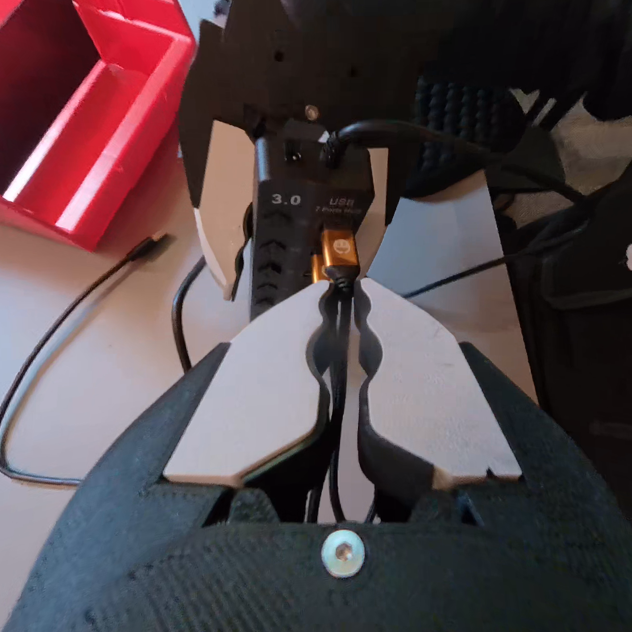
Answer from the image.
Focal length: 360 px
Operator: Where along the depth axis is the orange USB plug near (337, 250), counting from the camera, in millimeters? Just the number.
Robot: 144
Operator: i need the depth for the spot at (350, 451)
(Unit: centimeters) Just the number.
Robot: 27.8
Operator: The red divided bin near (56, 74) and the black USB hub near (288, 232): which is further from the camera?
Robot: red divided bin
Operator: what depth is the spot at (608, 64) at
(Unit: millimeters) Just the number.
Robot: 255
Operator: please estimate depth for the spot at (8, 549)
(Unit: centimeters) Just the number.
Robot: 26.1
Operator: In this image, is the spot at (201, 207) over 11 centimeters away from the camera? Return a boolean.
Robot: True
